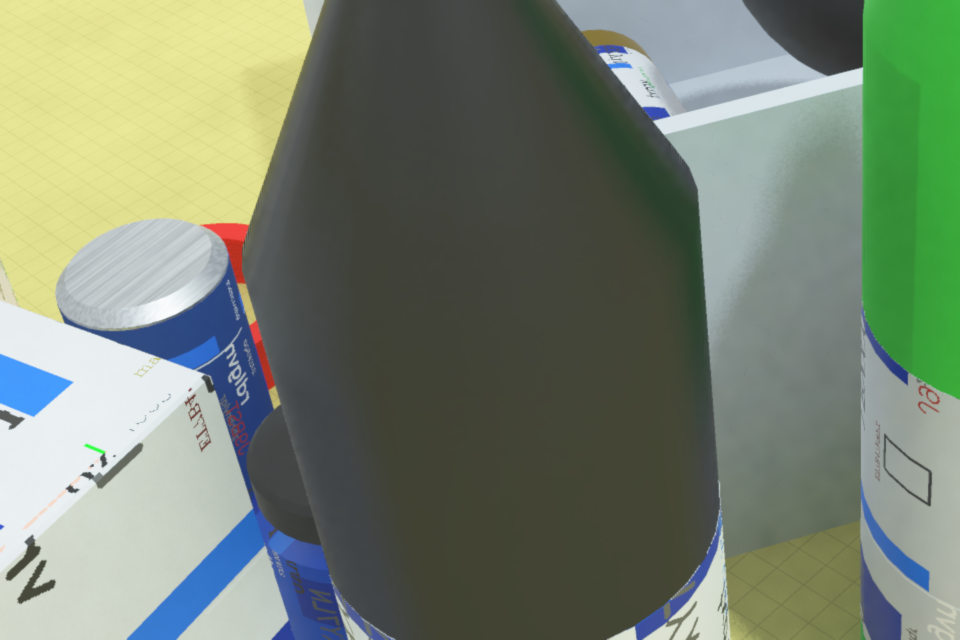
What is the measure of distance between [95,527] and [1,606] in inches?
0.91

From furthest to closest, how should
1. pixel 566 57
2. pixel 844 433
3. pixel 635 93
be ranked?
1. pixel 635 93
2. pixel 844 433
3. pixel 566 57

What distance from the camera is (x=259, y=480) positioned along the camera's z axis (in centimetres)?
45.7

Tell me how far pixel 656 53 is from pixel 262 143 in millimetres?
195

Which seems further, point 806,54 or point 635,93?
point 635,93

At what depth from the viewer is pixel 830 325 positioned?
497mm

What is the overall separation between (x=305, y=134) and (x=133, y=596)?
0.097 m

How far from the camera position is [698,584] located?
0.342 meters

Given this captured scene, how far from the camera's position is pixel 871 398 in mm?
402

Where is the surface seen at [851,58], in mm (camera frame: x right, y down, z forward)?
(123, -86, 542)

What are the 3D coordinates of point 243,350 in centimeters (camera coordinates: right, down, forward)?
(-7.3, 0.9, 50.6)

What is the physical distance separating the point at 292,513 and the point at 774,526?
17.8cm

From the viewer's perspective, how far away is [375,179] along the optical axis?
27.6 cm

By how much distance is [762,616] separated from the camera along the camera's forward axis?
0.526 metres

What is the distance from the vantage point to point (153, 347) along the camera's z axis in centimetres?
48.1

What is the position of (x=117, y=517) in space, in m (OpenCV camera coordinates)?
(-0.067, 0.037, 0.305)

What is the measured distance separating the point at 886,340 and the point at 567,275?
0.130 metres

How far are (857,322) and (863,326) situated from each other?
0.101 metres

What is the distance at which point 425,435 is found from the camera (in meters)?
0.291

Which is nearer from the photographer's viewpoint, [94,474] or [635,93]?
[94,474]

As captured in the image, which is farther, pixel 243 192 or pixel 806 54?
pixel 243 192

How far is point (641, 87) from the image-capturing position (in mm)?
662

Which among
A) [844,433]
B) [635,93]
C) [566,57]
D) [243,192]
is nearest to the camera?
[566,57]
